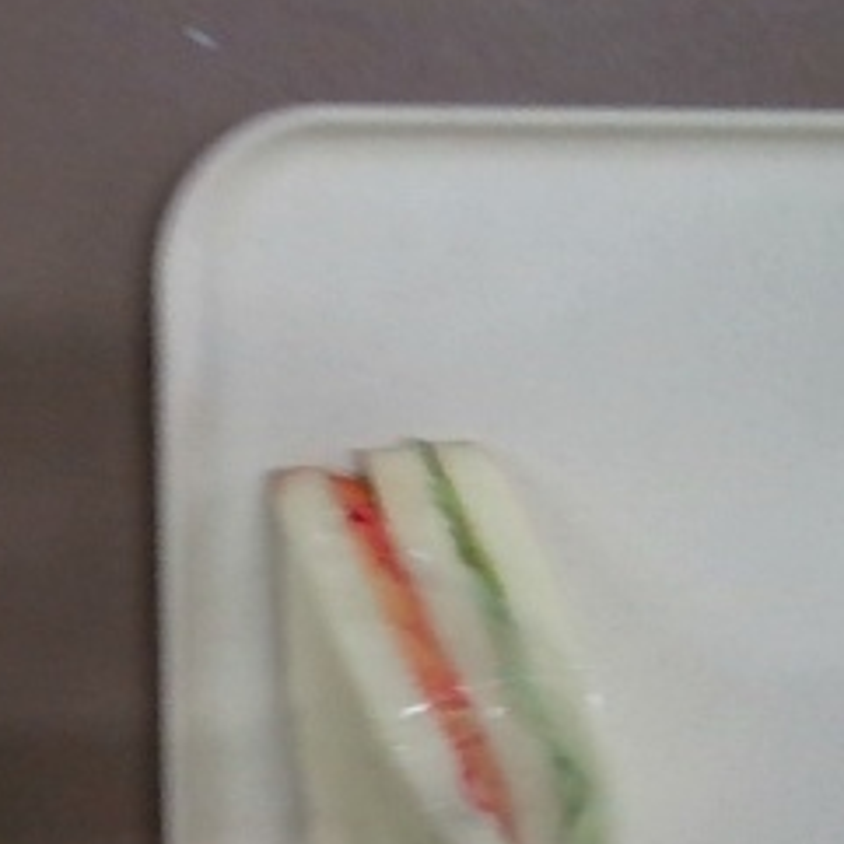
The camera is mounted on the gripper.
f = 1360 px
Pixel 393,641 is 3.3cm above the table.
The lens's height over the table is 30.3cm.
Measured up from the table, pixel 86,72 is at 0.0cm.
